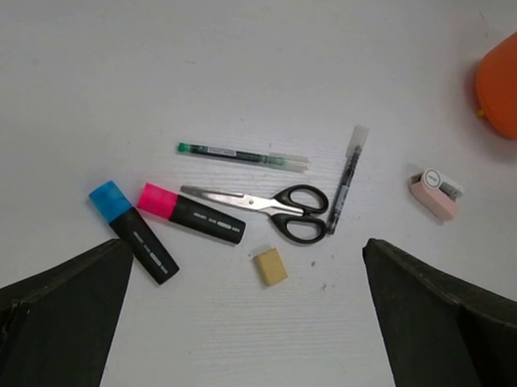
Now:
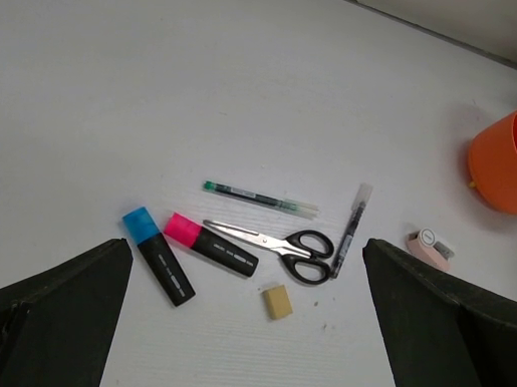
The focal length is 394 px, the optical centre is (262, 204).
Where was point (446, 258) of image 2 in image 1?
[453, 199]
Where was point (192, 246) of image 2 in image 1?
[170, 217]
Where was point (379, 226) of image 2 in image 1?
[378, 170]
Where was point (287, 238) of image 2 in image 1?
[276, 196]
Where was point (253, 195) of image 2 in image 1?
[233, 152]
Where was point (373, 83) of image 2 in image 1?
[364, 7]
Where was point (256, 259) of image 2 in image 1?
[243, 223]
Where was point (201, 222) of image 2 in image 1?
[177, 189]
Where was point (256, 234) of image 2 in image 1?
[241, 195]
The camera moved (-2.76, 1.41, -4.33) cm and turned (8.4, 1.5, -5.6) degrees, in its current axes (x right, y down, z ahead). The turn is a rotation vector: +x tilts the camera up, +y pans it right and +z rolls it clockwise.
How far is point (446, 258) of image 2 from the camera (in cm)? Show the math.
Match in image 1: (453, 199)
Lens distortion: small
Without the rotation = (453, 199) rotated by (-8.4, -1.5, 5.6) degrees = (439, 275)
Parallax in y = 275 - 258 = 17 px
Pixels from centre = 275 - 204 = 71 px
Depth = (focal length × move down - pixels from centre × move ahead) / parallax = (394 × 1.41 - 71 × (-4.33)) / 17 = (555.54 - (-307.43)) / 17 = 862.97 / 17 = 50.8 cm
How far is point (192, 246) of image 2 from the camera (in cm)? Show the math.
Match in image 1: (170, 217)
Lens distortion: small
Without the rotation = (170, 217) rotated by (-8.4, -1.5, 5.6) degrees = (154, 266)
Parallax in x = 154 - 192 = -38 px
Pixels from centre = 154 - 262 = -108 px
Depth = (focal length × move right - pixels from centre × move ahead) / parallax = (394 × (-2.76) - (-108) × (-4.33)) / (-38) = (-1087.44 - 467.64) / (-38) = -1555.08 / (-38) = 40.9 cm
